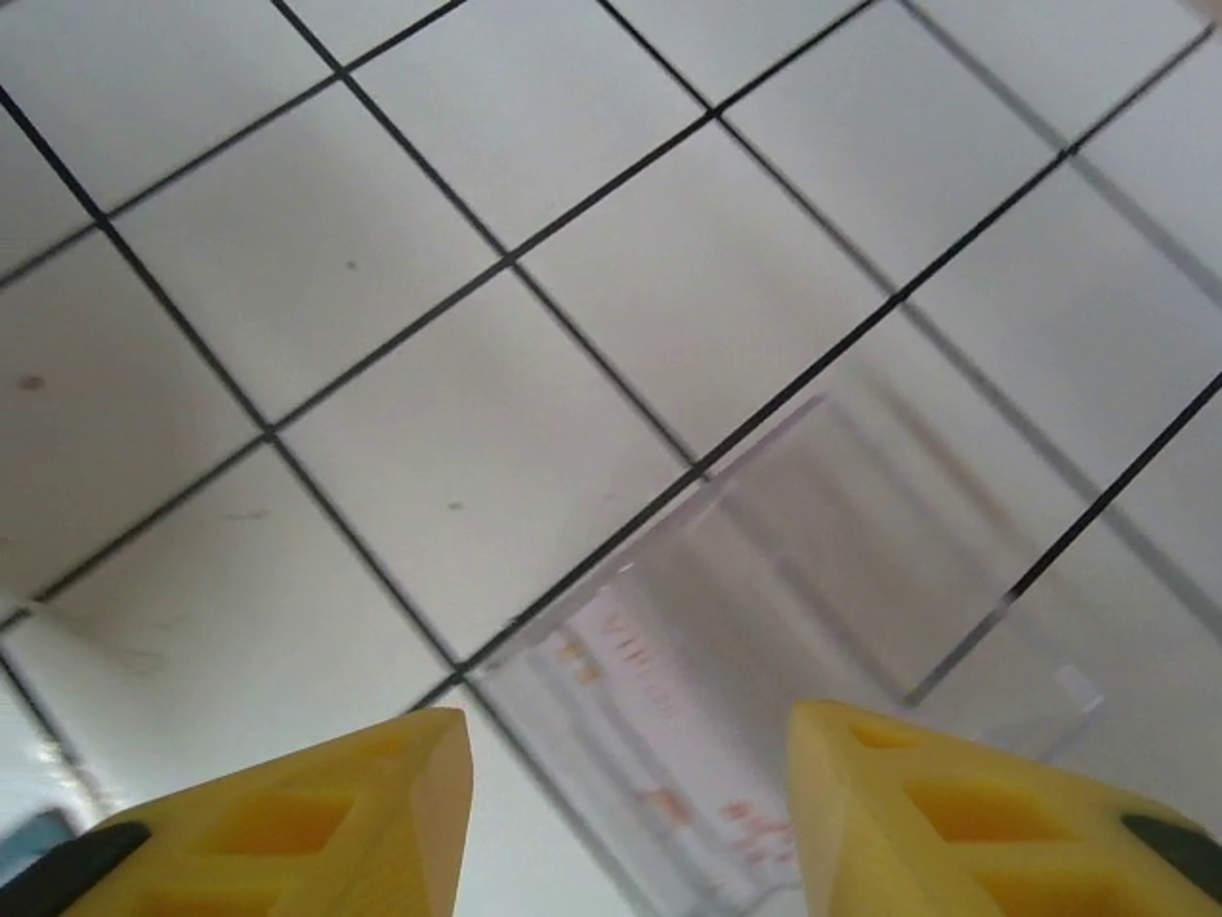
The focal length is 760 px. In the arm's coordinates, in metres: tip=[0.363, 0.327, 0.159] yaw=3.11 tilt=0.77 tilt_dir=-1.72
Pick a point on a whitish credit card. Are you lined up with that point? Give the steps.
Whitish credit card: at (659, 767)
Where the gripper would land if lowered straight down: (574, 720)
Error right in the image ≈ 0.024 m
Error up in the image ≈ -0.013 m
Image right, in the arm's axes = (cos(yaw), sin(yaw)) = (cos(3.11), sin(3.11)) = (-1.000, 0.032)
Image up, in the arm's axes = (-sin(yaw), cos(yaw)) = (-0.032, -1.000)
Move = error right * image right + error up * image up = 0.024 * (-1.000, 0.032) + (-0.013) * (-0.032, -1.000) = (-0.024, 0.014) m
Goal = tip + move = (0.363, 0.327) + (-0.024, 0.014) = (0.339, 0.341) m
Length of the move = sqrt((-0.024)^2 + 0.014^2) = 0.028 m
Lined up (within 0.02 m)? 0.028 >= 0.02, so no
